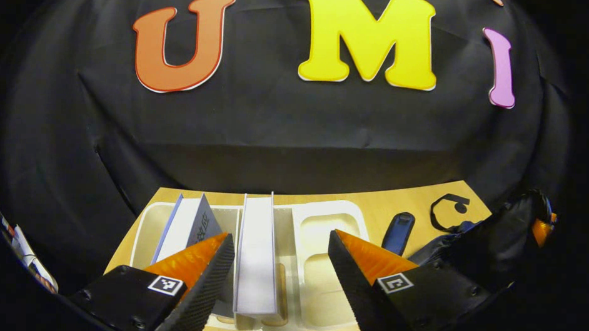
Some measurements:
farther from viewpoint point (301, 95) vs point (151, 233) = point (301, 95)
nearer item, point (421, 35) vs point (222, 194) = point (421, 35)
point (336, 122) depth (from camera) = 18.6 inches
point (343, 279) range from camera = 4.1 inches
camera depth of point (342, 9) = 11.9 inches
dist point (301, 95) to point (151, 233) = 17.5 inches
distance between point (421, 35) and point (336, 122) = 14.2 inches
